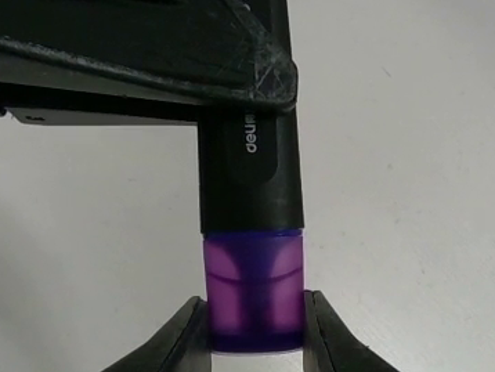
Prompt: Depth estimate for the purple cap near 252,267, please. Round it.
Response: Around 14 cm.

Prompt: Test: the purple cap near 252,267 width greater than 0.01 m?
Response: yes

